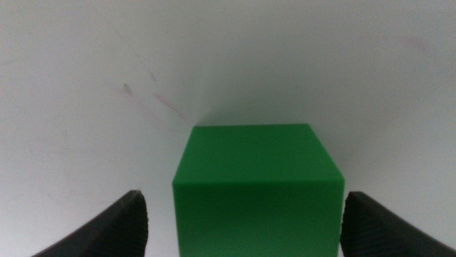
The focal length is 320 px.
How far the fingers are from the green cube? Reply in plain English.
About 2.3 cm straight-line.

